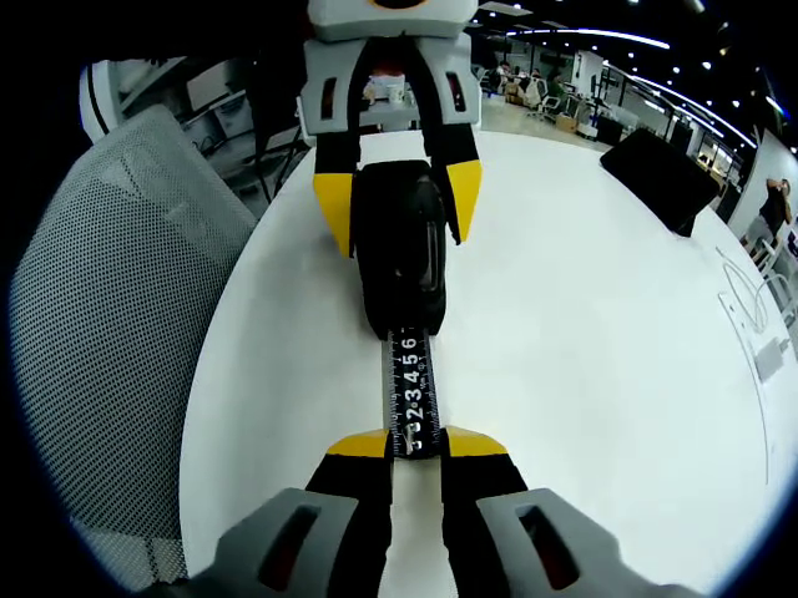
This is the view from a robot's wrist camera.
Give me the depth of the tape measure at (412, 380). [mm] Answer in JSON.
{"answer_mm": 132}
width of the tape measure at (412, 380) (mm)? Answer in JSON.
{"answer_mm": 23}
